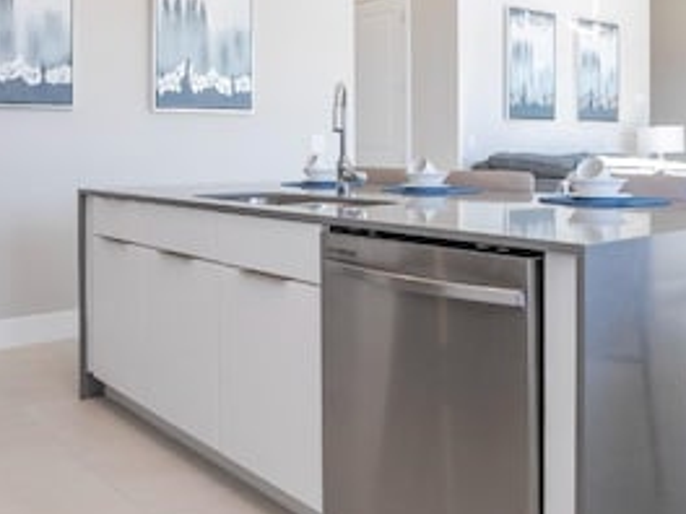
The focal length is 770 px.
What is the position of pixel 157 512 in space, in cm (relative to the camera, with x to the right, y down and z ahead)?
(-57, 75, 237)

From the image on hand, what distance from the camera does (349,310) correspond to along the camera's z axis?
1.97m

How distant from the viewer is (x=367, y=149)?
6972 millimetres

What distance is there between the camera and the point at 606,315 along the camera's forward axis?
1535 mm

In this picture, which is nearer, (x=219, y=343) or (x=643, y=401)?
(x=643, y=401)

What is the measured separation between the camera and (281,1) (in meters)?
5.03

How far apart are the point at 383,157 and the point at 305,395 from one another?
4.89 metres

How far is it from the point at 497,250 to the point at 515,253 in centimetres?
4

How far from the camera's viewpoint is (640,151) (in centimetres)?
801

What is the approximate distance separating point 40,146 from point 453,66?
3512 millimetres

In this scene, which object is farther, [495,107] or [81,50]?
[495,107]

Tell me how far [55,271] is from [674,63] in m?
7.87

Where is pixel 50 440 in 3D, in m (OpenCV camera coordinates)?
(-1.09, 0.67, 2.85)

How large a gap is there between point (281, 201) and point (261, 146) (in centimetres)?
254

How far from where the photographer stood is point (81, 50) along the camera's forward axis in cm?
406

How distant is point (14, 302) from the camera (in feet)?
13.1

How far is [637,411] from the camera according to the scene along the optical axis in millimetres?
1641

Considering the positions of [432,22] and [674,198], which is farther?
[432,22]

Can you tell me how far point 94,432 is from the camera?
294 cm

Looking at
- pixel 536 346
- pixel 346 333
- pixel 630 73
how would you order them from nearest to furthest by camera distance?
pixel 536 346 < pixel 346 333 < pixel 630 73

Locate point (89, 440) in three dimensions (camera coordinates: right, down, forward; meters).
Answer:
(-0.95, 0.67, 2.87)

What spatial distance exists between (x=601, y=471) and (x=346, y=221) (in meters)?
0.75

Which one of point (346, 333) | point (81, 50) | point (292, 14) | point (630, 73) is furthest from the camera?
point (630, 73)
